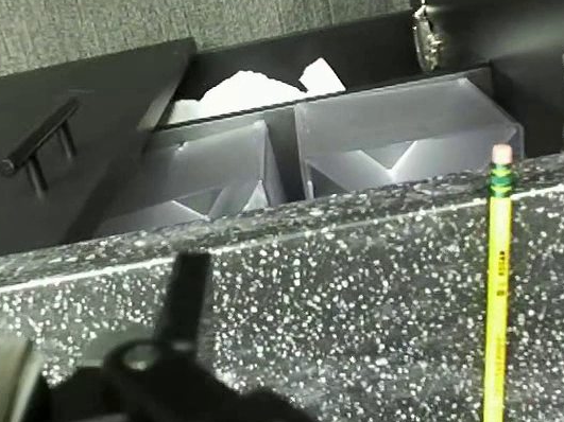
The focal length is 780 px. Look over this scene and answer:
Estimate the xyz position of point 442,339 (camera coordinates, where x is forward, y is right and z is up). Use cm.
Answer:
(31.9, 6.6, -5.3)

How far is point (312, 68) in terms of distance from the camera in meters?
0.954

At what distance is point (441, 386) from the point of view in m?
0.327

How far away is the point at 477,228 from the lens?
303 millimetres

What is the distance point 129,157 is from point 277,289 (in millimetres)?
277

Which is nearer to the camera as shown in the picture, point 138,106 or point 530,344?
point 530,344

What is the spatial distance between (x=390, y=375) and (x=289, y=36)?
77.7cm

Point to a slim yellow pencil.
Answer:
(497, 316)

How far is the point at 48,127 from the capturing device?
503mm

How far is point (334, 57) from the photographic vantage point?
3.258 feet

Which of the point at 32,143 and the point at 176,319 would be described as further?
the point at 32,143

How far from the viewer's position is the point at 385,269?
0.309 meters

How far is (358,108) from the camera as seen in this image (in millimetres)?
647

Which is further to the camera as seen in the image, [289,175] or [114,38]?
[114,38]

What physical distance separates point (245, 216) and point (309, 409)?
0.086 metres

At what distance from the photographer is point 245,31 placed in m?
1.130

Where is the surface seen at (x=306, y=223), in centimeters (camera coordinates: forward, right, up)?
(31.2, 1.0, -0.5)

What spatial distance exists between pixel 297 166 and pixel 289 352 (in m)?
0.347
